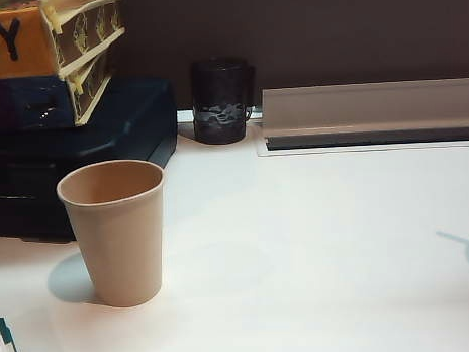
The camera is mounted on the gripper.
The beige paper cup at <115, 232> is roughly 0.062 metres across.
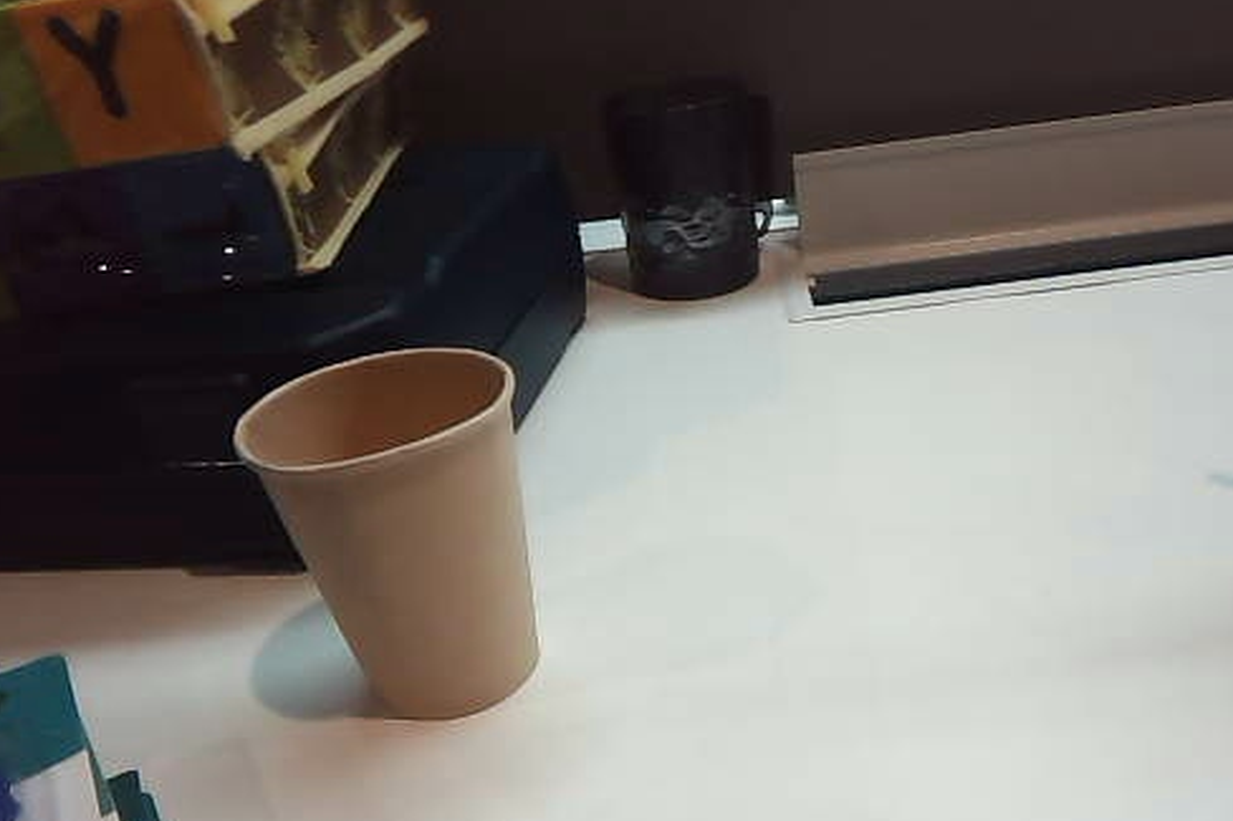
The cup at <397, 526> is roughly 0.061 metres across.
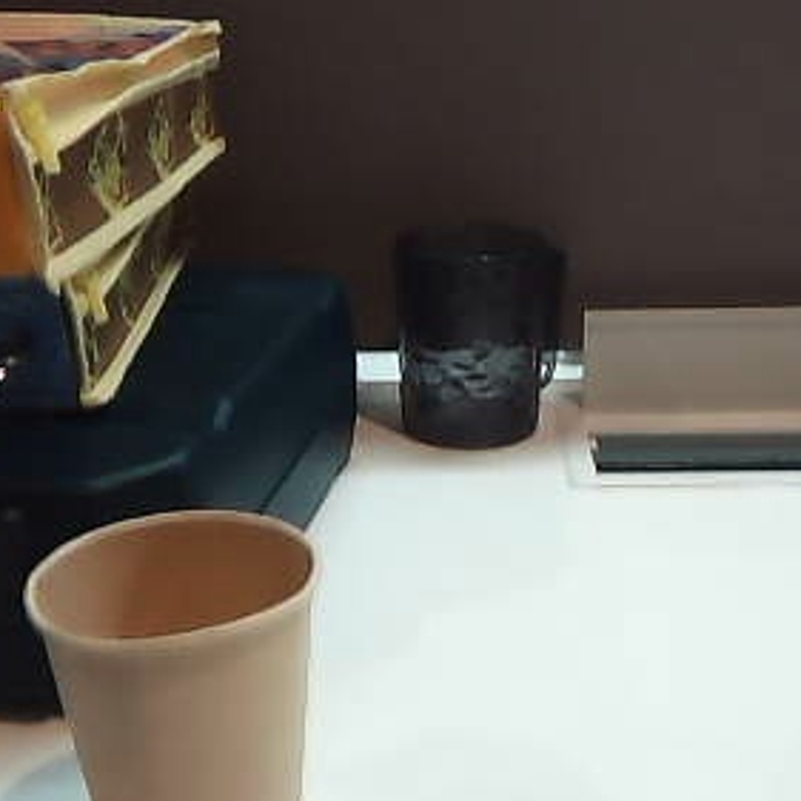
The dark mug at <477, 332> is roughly 0.084 metres across.
